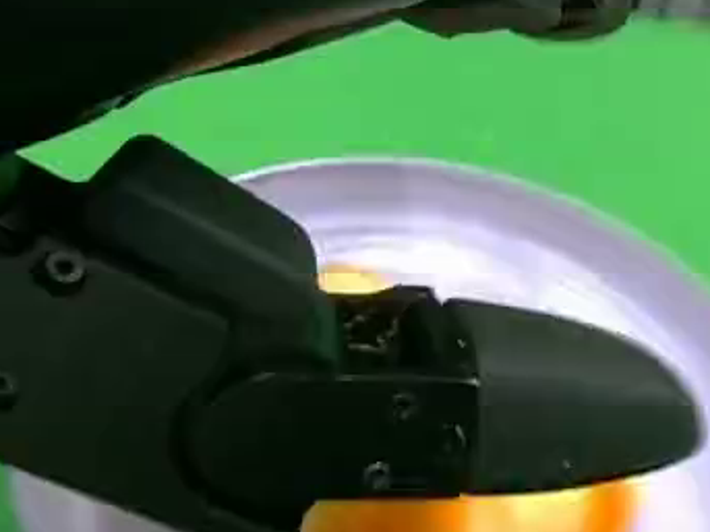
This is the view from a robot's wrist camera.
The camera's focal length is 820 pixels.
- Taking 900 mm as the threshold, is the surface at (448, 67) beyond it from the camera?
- nope
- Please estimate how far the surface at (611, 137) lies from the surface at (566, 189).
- 61 mm
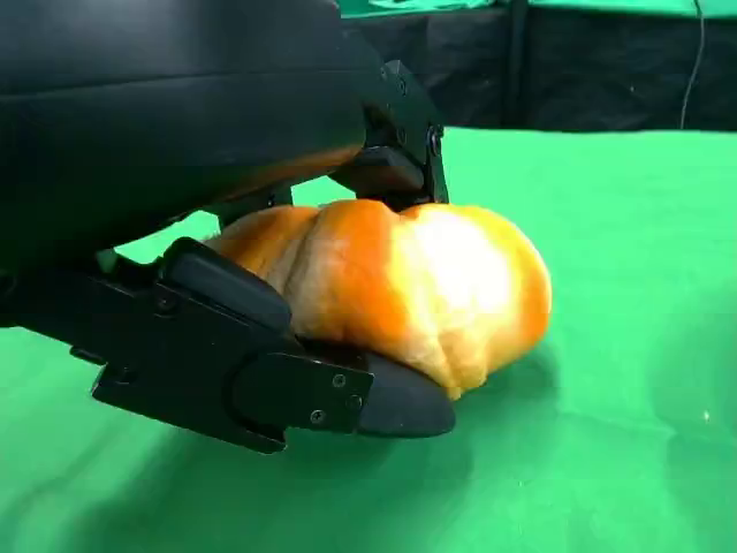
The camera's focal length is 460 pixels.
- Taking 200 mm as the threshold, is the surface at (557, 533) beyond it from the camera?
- nope
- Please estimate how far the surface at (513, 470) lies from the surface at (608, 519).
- 25 mm
